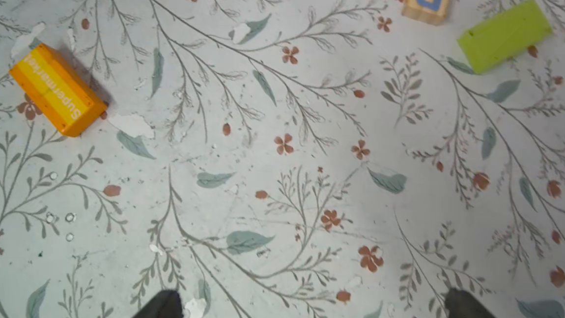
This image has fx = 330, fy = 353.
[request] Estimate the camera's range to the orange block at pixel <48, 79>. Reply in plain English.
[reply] Along the camera's viewing axis, the orange block at pixel <48, 79> is 0.221m out.
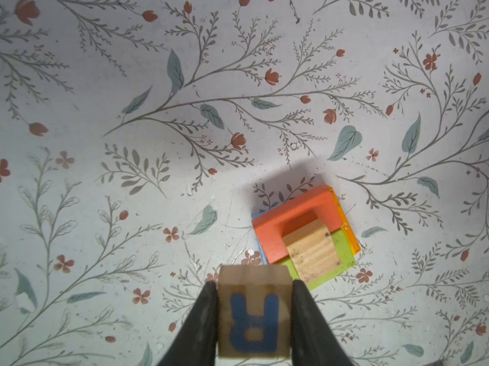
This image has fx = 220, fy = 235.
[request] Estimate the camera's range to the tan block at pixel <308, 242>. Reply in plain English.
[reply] Along the camera's viewing axis, the tan block at pixel <308, 242> is 0.144m out.
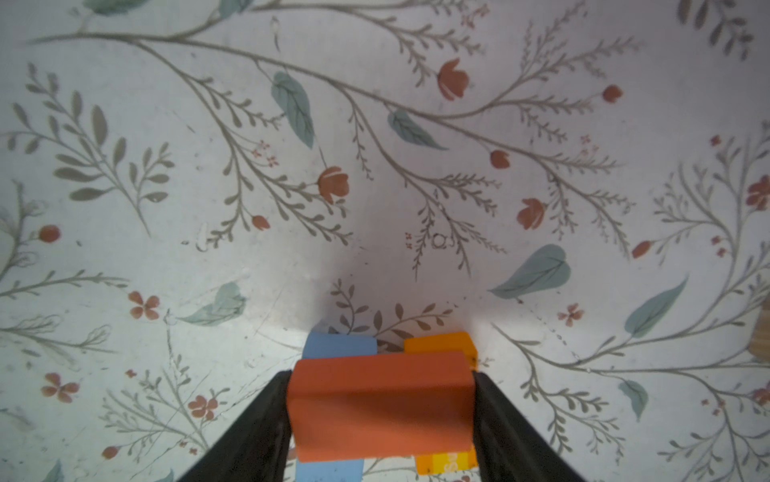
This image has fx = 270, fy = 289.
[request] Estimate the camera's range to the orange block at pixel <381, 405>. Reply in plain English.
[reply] Along the camera's viewing axis, the orange block at pixel <381, 405> is 0.085m out.
